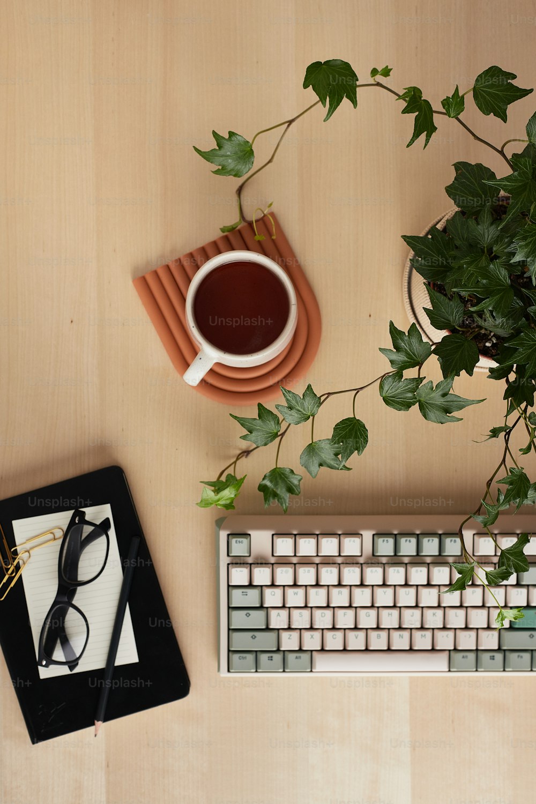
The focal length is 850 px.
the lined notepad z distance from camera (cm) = 74.9
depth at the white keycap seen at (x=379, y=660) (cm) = 71.9
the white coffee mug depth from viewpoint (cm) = 66.3
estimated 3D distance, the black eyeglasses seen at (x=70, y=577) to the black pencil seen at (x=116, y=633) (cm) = 6.3
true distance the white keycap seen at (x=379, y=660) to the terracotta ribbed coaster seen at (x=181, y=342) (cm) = 32.2
